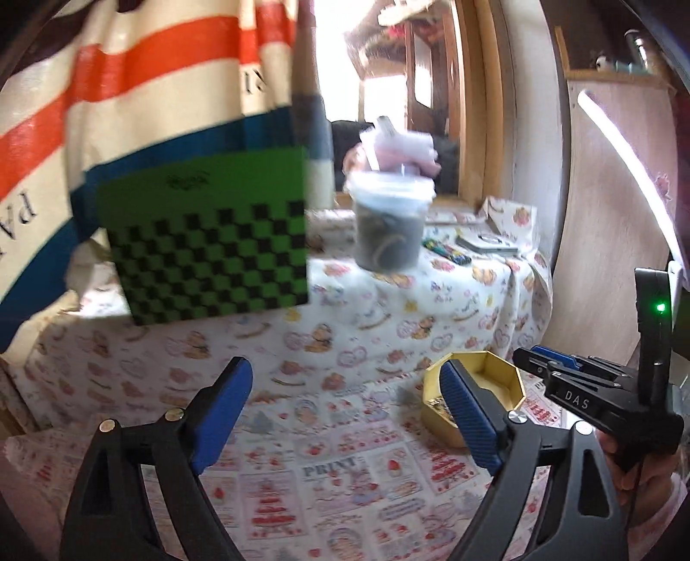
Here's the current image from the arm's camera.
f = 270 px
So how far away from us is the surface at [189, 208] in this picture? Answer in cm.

16.3 cm, roughly.

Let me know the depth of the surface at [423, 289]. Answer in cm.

28.5 cm.

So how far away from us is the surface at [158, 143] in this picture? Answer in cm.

It's 20.7 cm away.

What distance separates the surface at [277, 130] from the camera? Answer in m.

The camera is 0.242 m from the surface at [277, 130].

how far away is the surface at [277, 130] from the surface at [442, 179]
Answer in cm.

It's about 35.6 cm.

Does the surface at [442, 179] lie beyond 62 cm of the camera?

no

